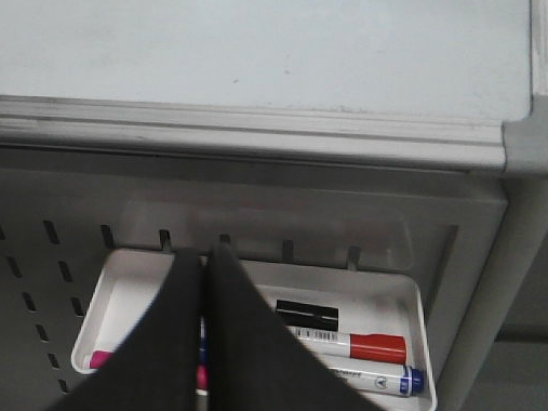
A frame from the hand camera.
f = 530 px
Moving the marker tray at (129, 277) over to the red-capped marker at (365, 346) requires a horizontal shift in the frame to the right.
In the image, the sideways direction away from the blue-capped marker at (377, 376) for the gripper is left.
Vertical direction in the photo, the marker tray at (129, 277) to the red-capped marker at (365, 346): down.
best vertical move in the frame to get closer to the blue-capped marker at (377, 376): down
